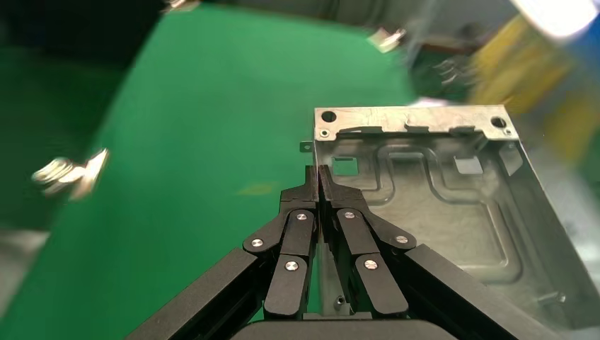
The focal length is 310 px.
the camera and the spot at pixel x=274, y=245 less than 20cm apart? Format: JSON

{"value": true}

the camera and the spot at pixel x=392, y=304 less than 5cm apart? Format: JSON

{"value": false}

the camera and the spot at pixel x=293, y=247 less than 5cm apart? Format: JSON

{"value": false}

How far does the spot at pixel x=392, y=304 sit from the spot at pixel x=293, y=247, in centimeters? A rough figure will do. Format: JSON

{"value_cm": 3}

